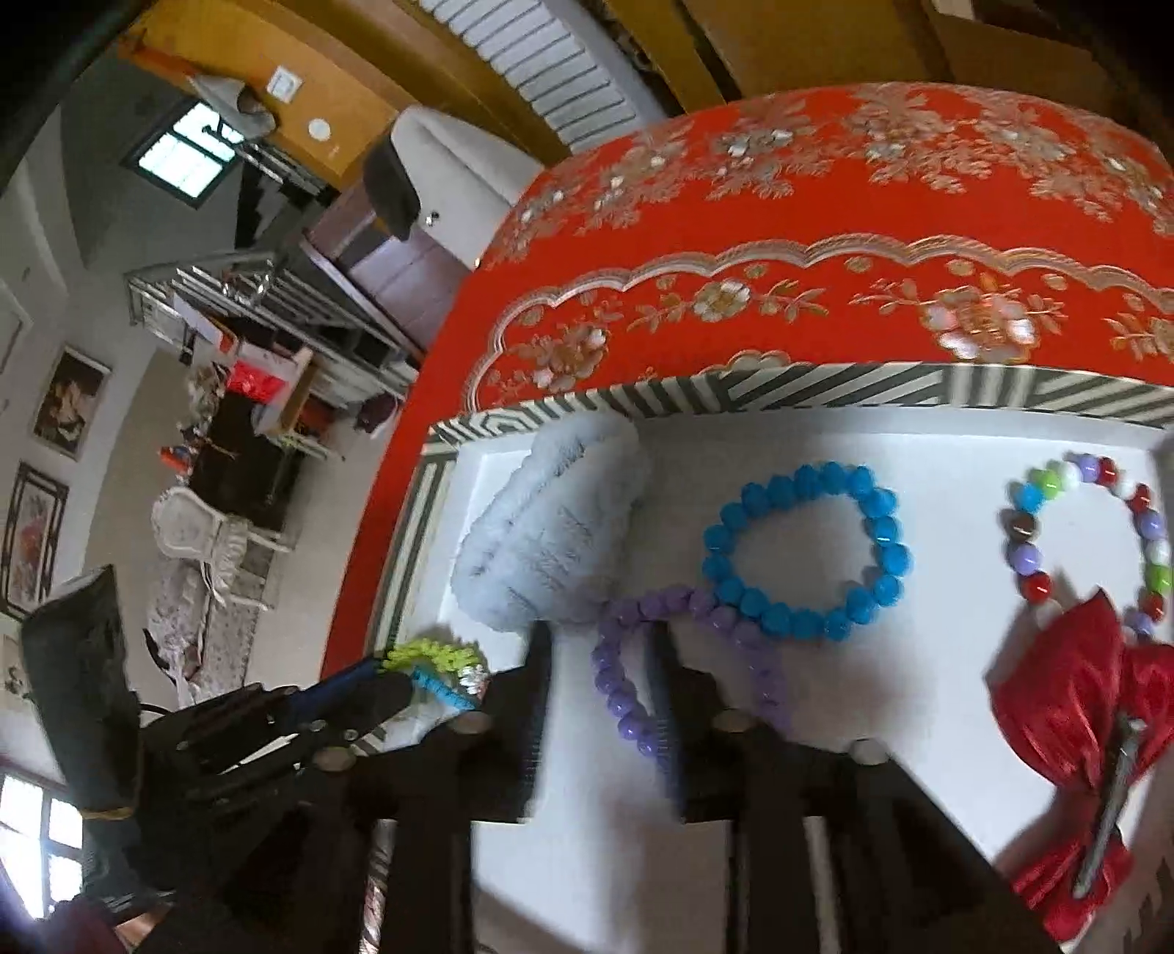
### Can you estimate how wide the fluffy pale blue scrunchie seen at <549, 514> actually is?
0.047 m

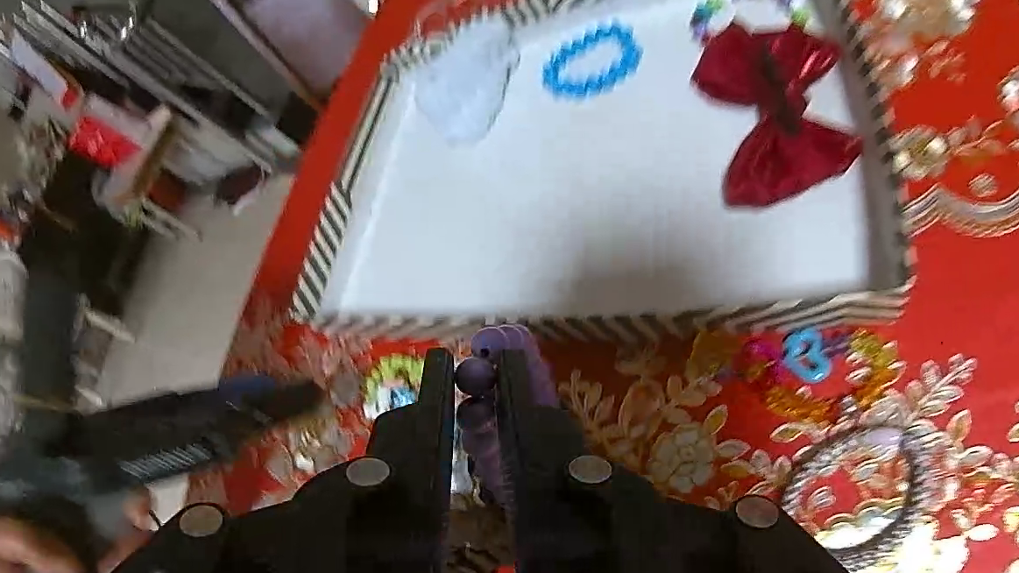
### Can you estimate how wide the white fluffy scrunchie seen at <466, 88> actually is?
0.056 m

